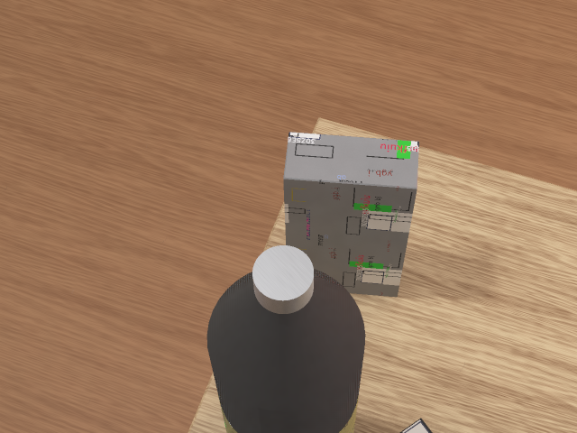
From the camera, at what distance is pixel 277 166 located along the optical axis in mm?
1947

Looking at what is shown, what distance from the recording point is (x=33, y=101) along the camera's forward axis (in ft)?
6.666

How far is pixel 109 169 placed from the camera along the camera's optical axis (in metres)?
1.950

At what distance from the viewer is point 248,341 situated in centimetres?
52.3

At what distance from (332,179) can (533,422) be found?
25.9 centimetres

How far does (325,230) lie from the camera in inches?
29.18

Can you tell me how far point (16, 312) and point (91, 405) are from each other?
0.229 meters

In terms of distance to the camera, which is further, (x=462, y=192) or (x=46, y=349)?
(x=46, y=349)

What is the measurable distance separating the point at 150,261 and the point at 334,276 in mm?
1085

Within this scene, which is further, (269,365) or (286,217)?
(286,217)

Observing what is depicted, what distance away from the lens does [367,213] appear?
0.713m

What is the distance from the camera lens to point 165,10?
2.142 meters

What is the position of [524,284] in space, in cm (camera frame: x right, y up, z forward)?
(19.4, -5.6, 83.3)

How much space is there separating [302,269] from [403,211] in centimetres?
22.7

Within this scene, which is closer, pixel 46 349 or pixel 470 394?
pixel 470 394

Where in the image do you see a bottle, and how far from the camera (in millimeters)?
[287, 348], 516 millimeters

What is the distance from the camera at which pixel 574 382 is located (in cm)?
79.1

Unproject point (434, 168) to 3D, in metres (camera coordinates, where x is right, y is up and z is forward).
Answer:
(0.128, 0.042, 0.889)
